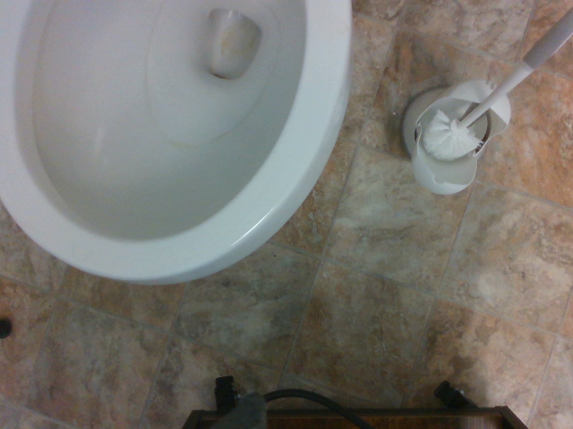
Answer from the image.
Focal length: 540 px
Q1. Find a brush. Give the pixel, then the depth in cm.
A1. (452, 133), 76.8 centimeters

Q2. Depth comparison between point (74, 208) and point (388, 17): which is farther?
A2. Probably point (388, 17).

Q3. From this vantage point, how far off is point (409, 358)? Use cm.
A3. Looks like 88.1 centimeters.

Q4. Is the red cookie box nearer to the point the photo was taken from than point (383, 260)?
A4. I'd need a view that shows the red cookie box, and this one doesn't.

